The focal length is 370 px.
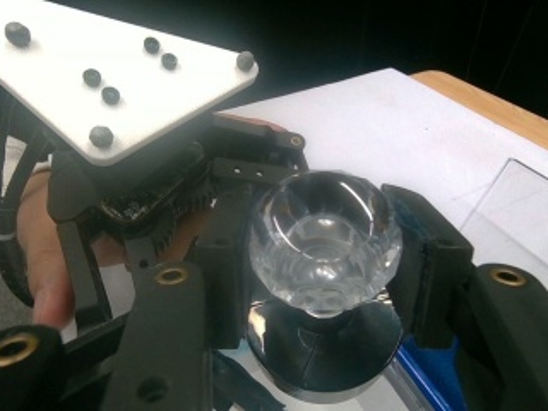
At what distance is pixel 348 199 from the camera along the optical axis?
82 mm

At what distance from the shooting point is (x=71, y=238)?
13.8cm

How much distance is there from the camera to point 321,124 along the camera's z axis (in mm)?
460

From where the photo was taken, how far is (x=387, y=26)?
126.6 centimetres

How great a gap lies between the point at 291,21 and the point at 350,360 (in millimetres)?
1146

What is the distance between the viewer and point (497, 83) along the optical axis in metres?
1.355

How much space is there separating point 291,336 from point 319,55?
4.020 ft

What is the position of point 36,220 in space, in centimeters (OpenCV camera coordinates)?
(-11.3, 0.7, 18.1)

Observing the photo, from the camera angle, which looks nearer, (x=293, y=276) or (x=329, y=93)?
(x=293, y=276)

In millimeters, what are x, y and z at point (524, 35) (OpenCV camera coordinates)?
(857, -582, 1229)

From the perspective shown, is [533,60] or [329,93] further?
[533,60]

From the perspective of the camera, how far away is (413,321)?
7.8 cm

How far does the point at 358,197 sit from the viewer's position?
3.21 inches

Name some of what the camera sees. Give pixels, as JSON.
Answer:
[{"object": "clear faceted knob", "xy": [322, 233]}]

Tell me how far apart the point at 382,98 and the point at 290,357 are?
0.475 metres

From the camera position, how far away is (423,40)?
1389 millimetres

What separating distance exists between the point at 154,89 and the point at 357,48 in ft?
4.236

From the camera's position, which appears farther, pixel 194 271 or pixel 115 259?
pixel 115 259
